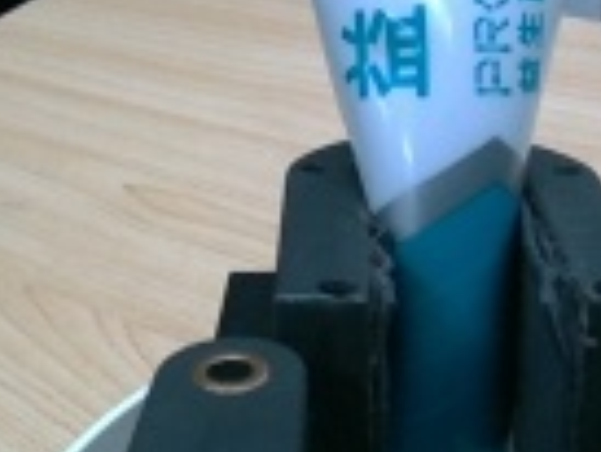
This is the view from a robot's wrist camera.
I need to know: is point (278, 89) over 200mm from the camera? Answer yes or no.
Yes
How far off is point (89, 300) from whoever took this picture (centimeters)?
28.9cm
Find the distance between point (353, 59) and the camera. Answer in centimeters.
8.6cm
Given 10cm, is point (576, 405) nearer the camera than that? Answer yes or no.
Yes
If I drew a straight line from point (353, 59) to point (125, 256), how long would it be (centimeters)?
22.7cm
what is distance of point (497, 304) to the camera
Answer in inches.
3.5in
